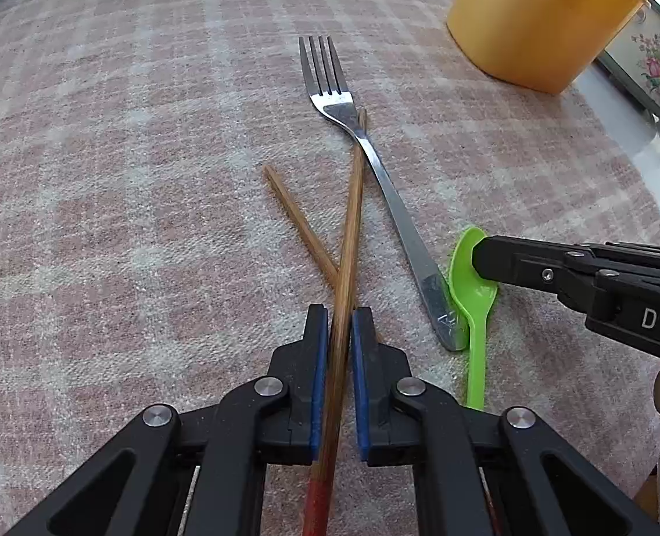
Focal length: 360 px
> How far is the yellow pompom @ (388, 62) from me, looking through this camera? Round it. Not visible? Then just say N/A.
N/A
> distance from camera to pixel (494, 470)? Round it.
7 cm
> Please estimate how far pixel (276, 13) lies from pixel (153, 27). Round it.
9 cm
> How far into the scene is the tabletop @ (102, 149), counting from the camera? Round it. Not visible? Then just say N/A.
14 cm
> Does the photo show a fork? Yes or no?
yes
